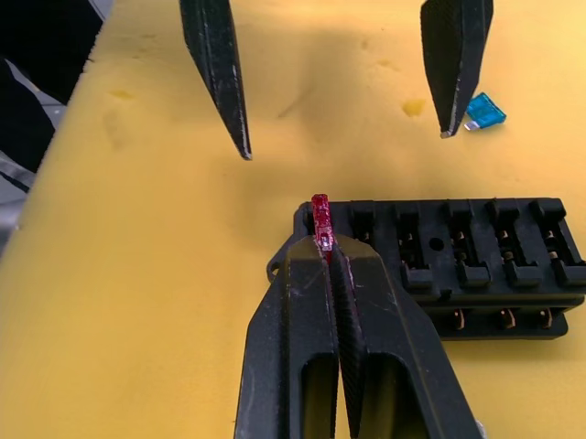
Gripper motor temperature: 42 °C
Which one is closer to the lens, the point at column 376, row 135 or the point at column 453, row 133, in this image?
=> The point at column 453, row 133.
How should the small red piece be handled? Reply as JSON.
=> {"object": "small red piece", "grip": "gentle", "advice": "Hold it steady between the fingertips and avoid squeezing too hard."}
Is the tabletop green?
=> No, it's yellow.
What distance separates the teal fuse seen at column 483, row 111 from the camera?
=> 17.5 centimeters.
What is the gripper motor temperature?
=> The gripper motor temperature is 42 °C.
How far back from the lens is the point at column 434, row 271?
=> 11.3 centimeters.
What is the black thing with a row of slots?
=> It looks like a fuse holder block.
